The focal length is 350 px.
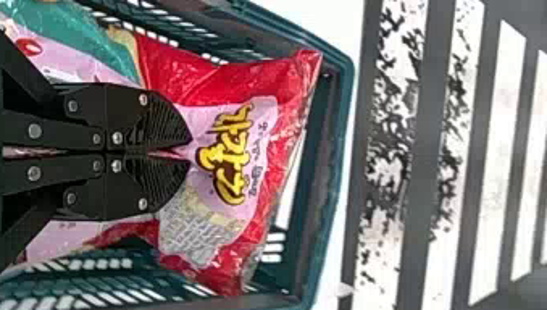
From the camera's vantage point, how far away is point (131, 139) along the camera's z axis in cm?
19.3

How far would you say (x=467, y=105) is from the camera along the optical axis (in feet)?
7.657

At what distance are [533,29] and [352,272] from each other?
9.490 feet

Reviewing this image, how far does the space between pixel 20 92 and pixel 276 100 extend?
0.140 m

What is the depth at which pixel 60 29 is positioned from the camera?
8.29 inches

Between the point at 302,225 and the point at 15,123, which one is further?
the point at 302,225

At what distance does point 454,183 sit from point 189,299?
244.4 centimetres

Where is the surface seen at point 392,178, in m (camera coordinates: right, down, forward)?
(0.657, 0.128, 1.882)

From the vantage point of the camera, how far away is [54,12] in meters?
0.210

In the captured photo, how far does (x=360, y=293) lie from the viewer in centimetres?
181.2

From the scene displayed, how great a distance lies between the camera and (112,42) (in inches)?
9.39

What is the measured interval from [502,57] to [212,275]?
3.113 metres

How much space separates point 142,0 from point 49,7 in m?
0.058

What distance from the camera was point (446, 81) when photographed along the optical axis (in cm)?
213.6

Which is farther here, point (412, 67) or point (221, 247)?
point (412, 67)

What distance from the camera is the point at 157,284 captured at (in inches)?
10.66

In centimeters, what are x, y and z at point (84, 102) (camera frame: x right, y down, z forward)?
(-8.6, -2.4, 16.4)

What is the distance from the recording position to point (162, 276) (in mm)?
285

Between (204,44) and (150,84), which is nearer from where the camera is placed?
(150,84)

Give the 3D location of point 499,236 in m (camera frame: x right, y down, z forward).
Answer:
(1.979, 0.716, 2.929)

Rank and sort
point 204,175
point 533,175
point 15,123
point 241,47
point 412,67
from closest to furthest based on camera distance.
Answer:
point 15,123 → point 204,175 → point 241,47 → point 412,67 → point 533,175

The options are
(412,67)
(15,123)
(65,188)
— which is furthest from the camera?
(412,67)

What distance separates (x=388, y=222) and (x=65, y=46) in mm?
1897
